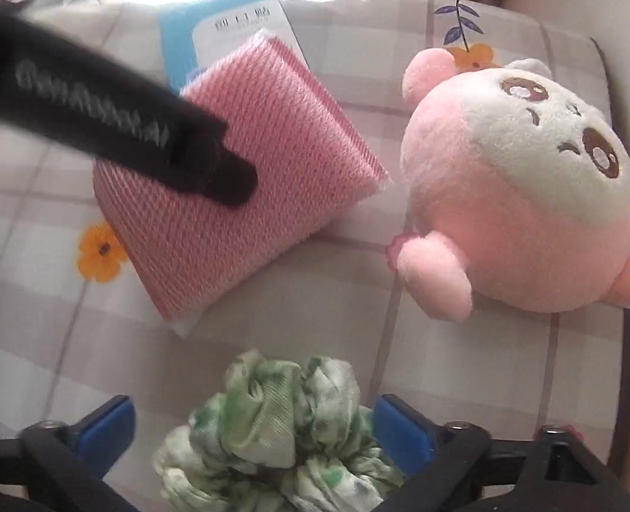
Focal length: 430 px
Query: how far between the sponge located at <288, 147> and the plush located at <528, 191>
Report lengths in mm.
Result: Roughly 84 millimeters.
Query: The sponge located at <288, 147>: how much farther than the plush located at <528, 191> (mm)?
Result: Roughly 45 millimeters.
Query: Which one is more in the foreground, the spot at <47, 191> or the spot at <559, 8>?
Result: The spot at <47, 191>.
Query: Could you estimate how much farther the spot at <223, 369> is from the camera than the spot at <571, 105> (mm)?
Result: Roughly 51 millimeters.
Query: I want the one farther from the camera, the spot at <195, 206> or the spot at <519, 202>.
Result: The spot at <195, 206>.
Query: Please tell me the depth of the spot at <458, 326> as seen from the camera. Report lengths in mm.
Result: Roughly 164 millimeters.
